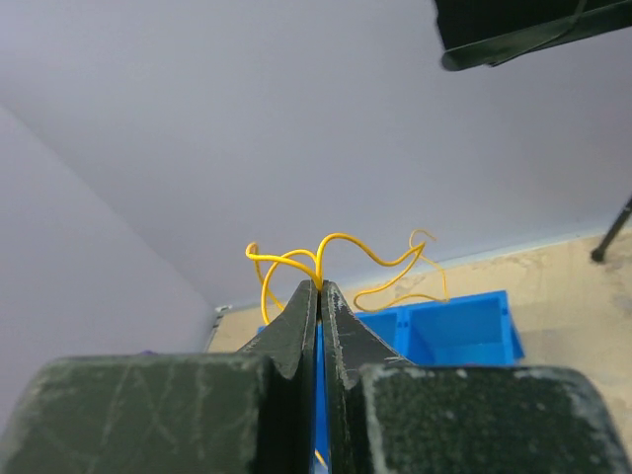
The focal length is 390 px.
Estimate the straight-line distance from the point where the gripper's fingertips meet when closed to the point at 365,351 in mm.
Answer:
70

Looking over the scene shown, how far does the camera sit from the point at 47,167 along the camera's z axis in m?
0.823

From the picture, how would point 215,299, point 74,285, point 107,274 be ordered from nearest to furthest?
point 74,285
point 107,274
point 215,299

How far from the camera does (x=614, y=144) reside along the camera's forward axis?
58.7 cm

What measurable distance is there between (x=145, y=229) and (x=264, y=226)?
0.321 m

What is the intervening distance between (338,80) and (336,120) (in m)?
0.069

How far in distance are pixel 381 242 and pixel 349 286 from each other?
14.1cm

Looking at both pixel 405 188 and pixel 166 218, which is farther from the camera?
pixel 166 218

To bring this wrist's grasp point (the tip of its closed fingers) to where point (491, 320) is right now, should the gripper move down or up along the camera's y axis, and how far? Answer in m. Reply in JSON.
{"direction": "down", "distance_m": 0.097}

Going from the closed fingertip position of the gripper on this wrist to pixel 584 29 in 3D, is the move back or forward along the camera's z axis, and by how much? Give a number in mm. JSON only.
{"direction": "forward", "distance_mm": 152}

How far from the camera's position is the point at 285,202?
0.804 meters

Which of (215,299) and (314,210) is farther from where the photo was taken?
(215,299)

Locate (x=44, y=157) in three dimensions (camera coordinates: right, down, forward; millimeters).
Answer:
(-597, -183, 822)

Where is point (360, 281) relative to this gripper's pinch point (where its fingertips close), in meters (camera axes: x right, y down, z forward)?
(0.085, 0.070, 0.732)

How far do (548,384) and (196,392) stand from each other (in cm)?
2.9

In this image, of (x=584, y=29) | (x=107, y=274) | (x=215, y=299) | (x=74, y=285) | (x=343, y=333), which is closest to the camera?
(x=343, y=333)

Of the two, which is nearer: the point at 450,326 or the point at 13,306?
the point at 450,326

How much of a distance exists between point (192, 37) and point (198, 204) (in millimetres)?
354

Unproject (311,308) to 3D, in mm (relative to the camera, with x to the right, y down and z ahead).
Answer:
(-4, 19, 112)

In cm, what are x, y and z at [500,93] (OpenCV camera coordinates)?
(26.3, -22.3, 57.4)

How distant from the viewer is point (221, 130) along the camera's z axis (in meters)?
0.719

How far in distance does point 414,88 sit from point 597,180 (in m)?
0.340

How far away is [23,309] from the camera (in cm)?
72.1

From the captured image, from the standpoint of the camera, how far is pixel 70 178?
0.859 metres

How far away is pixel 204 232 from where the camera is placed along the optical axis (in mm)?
919

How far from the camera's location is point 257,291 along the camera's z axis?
1028 mm

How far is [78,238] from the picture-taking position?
0.842 m
